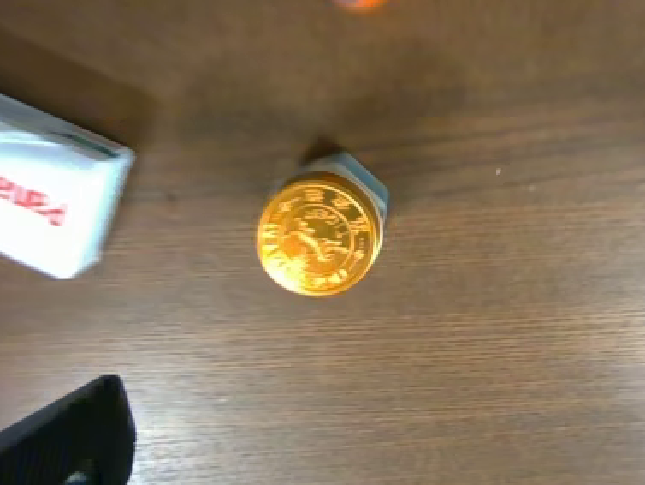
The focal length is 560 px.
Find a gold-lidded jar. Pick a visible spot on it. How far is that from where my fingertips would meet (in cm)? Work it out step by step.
Where the fingertips would meet: pixel (397, 403), depth ≈ 9.5 cm
Gold-lidded jar: pixel (322, 221), depth ≈ 17.5 cm
Ahead = object depth - fingertip depth = 17.5 - 9.5 = 8.0 cm
Right of the fingertips ≈ -2.4 cm
Down from the fingertips ≈ -2.9 cm
Straight-line distance = sqrt(ahead^2 + right^2 + down^2) = sqrt(8.0^2 + (-2.4)^2 + (-2.9)^2) = 8.8 cm
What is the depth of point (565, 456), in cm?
25.0
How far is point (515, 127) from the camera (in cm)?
21.8
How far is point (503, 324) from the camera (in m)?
0.237
